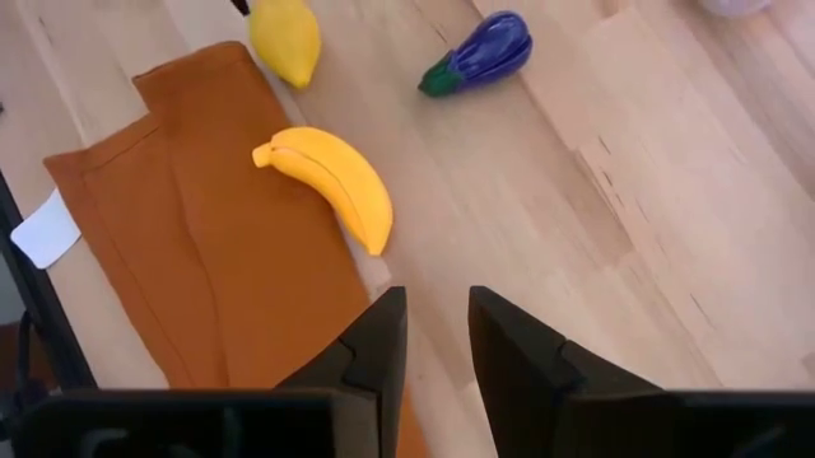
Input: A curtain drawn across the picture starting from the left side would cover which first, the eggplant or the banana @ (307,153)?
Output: The banana
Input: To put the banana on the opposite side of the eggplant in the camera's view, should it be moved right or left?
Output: Right
